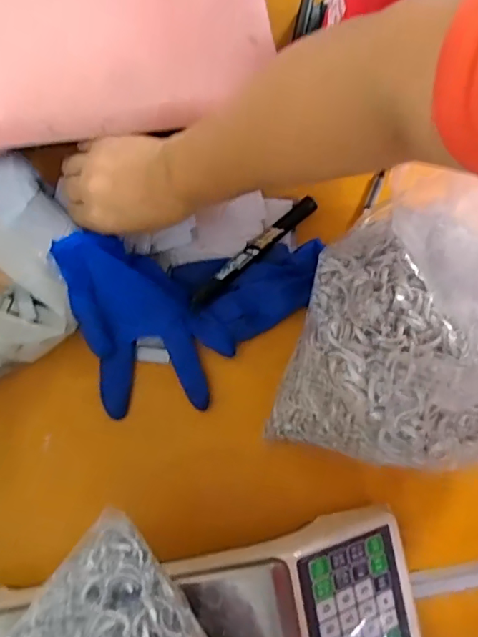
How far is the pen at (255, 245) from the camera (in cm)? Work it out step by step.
Opposite edges: (192, 306), (314, 199)
True size across the view ≈ 14.5 cm
Size in the image = √((314 − 192)² + (306 − 199)²) = 162 px
Focal length ≈ 510 px
Depth = focal length × true size ÷ size in the image = 510 × 14.5 ÷ 162 = 45.6 cm
